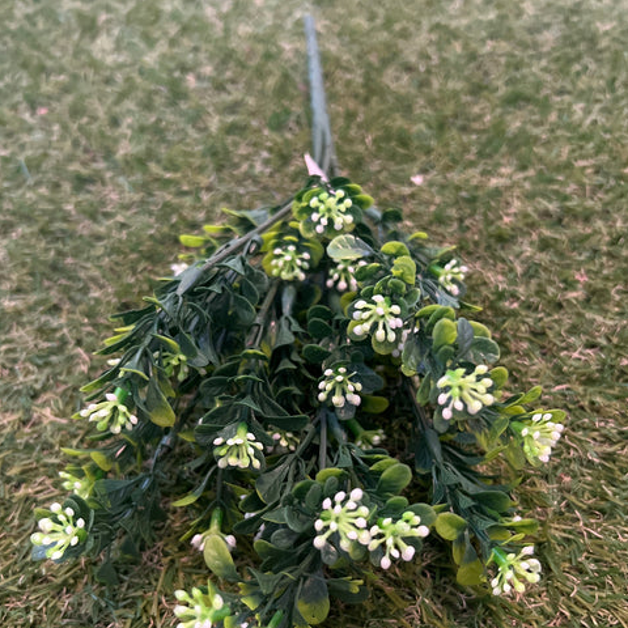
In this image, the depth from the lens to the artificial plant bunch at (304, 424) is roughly 28 cm.
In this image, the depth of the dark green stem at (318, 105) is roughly 45 cm.
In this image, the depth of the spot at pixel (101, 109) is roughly 47 cm.
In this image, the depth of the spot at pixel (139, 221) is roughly 43 cm.
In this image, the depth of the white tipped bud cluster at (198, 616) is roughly 24 cm.
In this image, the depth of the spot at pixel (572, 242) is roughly 41 cm.
